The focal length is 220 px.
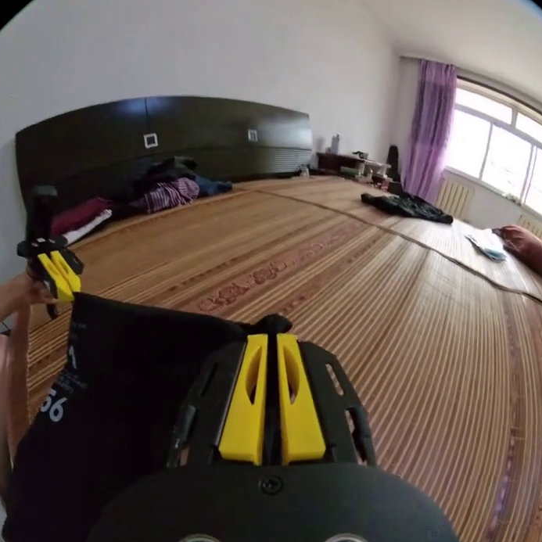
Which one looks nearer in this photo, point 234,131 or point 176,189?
point 176,189

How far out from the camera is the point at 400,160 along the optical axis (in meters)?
3.654

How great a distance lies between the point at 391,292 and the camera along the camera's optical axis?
472 millimetres

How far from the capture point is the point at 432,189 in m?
3.313

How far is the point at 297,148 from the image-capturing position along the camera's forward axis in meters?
2.115

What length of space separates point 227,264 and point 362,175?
226.9 cm

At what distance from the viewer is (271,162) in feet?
6.336

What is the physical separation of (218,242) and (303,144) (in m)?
1.995

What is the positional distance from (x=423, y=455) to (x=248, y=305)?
0.382 metres

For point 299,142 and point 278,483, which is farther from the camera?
point 299,142

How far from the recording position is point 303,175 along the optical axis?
7.243ft

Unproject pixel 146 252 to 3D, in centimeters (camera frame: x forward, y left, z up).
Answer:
(60.8, 37.1, 6.7)

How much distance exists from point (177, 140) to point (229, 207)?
0.840 m

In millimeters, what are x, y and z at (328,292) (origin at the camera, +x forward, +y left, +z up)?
(465, -125, -43)

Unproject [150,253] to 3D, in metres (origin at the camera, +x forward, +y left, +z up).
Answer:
(0.605, 0.356, 0.063)

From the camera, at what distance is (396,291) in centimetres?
47.9

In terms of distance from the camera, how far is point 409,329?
0.372 meters

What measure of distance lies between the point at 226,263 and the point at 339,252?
1.042ft

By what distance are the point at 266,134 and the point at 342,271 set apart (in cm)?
175.8

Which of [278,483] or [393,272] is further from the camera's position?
[393,272]

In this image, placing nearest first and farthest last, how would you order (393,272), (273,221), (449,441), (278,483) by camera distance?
(278,483) < (449,441) < (393,272) < (273,221)

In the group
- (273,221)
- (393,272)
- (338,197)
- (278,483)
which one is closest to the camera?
(278,483)

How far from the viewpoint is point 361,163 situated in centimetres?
218.5
